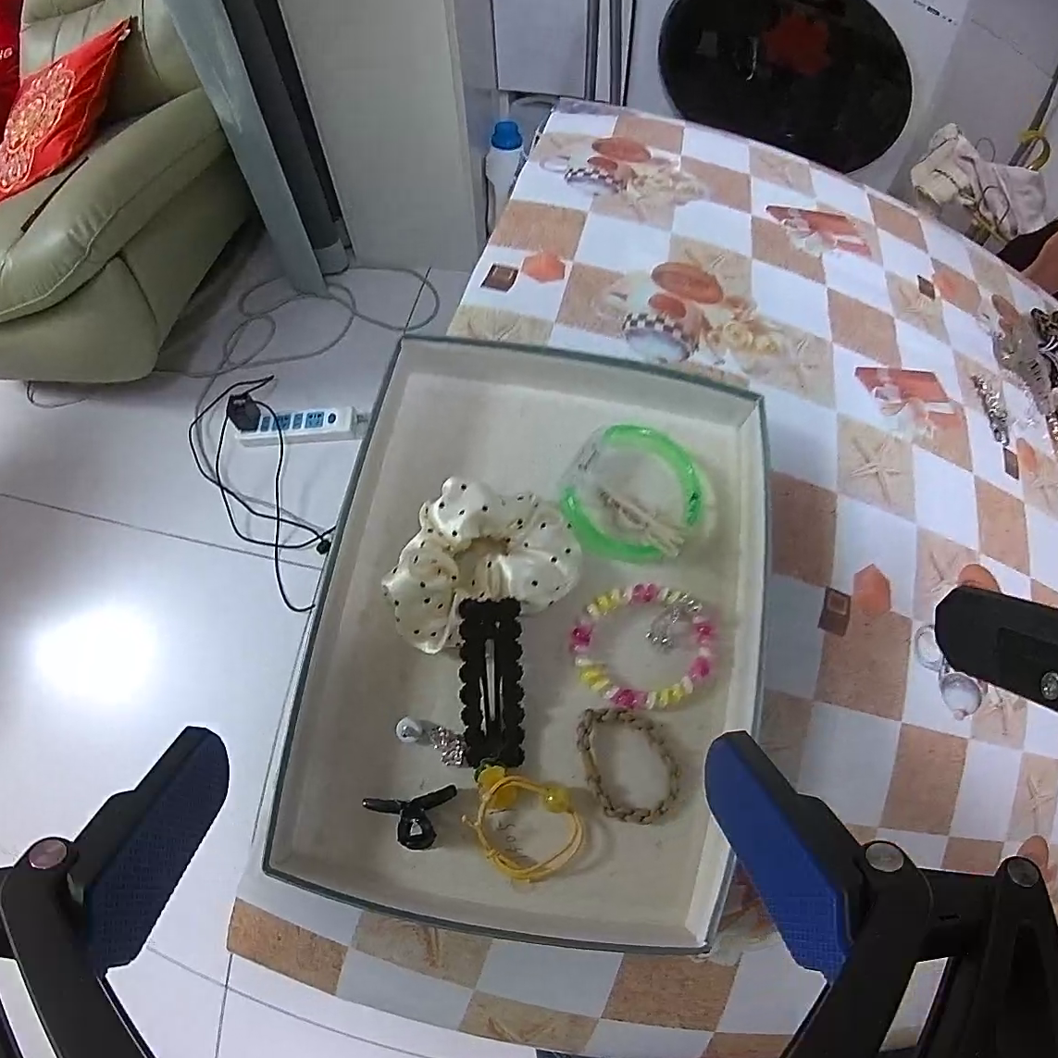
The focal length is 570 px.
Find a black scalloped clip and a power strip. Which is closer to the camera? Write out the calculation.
Black scalloped clip: pixel (491, 682), depth ≈ 26.1 cm
Power strip: pixel (296, 423), depth ≈ 97.5 cm
Compare the depths: 26.1 < 97.5
Answer: black scalloped clip
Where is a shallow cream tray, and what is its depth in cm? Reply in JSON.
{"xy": [624, 889], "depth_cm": 24.2}
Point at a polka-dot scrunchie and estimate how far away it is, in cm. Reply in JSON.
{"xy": [477, 557], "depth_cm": 27.6}
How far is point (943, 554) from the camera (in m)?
0.279
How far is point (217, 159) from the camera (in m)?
0.740
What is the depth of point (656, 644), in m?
0.276
